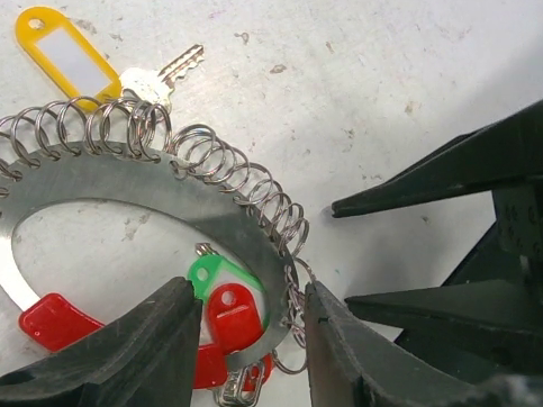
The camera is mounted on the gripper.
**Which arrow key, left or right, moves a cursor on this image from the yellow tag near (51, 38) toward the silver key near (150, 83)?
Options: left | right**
right

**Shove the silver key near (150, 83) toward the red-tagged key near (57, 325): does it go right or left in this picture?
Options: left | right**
left

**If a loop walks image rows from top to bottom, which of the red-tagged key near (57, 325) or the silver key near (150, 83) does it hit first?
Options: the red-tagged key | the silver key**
the silver key

